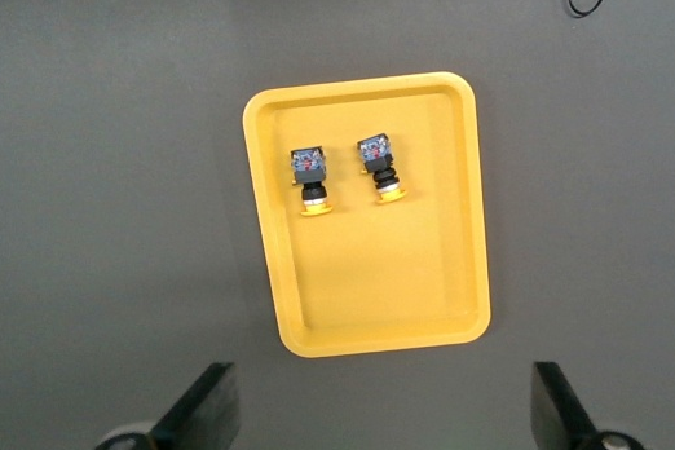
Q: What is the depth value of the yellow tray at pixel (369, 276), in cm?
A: 64.3 cm.
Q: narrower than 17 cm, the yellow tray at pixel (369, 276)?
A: No.
